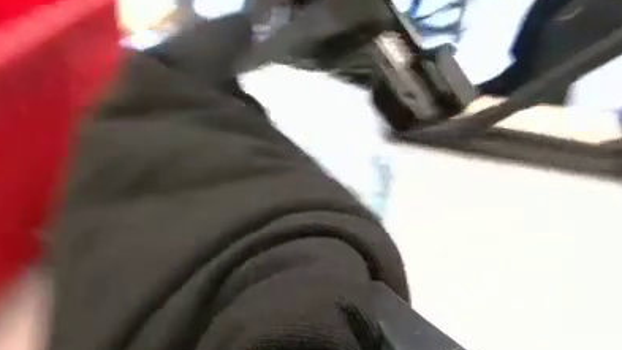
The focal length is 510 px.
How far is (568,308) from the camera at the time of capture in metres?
0.482

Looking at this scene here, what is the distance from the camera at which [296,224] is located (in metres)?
0.108

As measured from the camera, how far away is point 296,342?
0.240 feet

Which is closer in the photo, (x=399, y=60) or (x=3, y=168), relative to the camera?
(x=399, y=60)

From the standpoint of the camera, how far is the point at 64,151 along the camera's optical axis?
493 mm

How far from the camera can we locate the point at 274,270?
0.099 meters

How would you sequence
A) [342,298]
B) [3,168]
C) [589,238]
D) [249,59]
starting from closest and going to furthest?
[342,298] → [249,59] → [3,168] → [589,238]

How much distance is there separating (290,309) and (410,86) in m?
0.219

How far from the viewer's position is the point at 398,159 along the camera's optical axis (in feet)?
2.321

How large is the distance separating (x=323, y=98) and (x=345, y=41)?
0.475 metres

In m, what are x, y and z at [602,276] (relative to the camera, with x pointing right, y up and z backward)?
(0.298, -0.104, -0.522)

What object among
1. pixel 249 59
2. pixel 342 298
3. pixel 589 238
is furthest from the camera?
pixel 589 238

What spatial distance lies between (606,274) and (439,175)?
0.758 ft

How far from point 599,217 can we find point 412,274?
0.262m

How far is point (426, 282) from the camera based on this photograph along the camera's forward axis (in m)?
0.505

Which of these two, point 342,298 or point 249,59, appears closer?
point 342,298

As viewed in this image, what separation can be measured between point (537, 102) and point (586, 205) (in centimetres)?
14.0

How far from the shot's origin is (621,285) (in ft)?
1.676

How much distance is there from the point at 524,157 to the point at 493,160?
0.041 metres

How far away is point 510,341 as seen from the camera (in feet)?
1.463

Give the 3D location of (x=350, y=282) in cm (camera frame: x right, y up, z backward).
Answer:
(0.7, -2.0, -9.3)

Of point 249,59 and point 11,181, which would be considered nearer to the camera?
point 249,59

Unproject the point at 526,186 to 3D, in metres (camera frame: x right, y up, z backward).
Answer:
(0.276, -0.015, -0.665)
